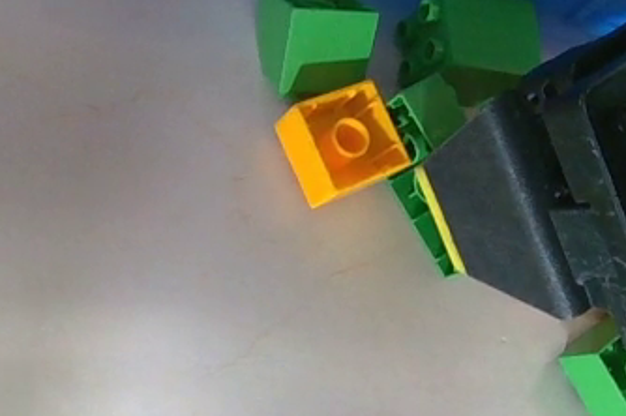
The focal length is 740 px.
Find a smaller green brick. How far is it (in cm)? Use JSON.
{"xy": [315, 29], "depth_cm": 23.9}
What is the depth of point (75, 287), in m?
0.219
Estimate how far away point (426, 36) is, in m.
0.266
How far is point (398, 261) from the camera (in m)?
0.259
